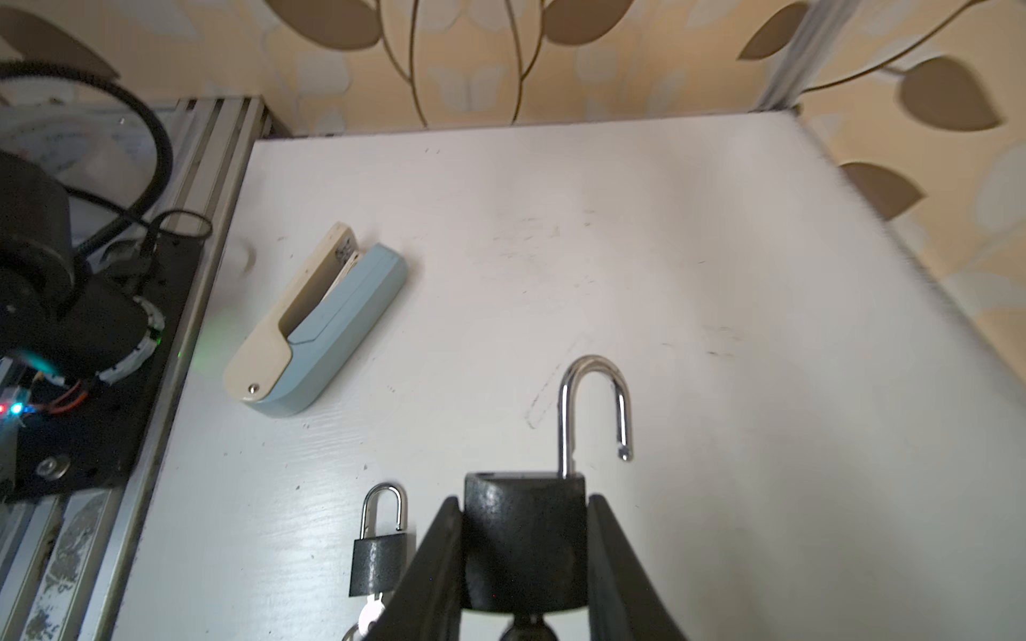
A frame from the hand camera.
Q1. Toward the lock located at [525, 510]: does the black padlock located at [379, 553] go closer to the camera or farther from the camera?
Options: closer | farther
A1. closer

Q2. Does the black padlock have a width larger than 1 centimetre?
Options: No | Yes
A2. Yes

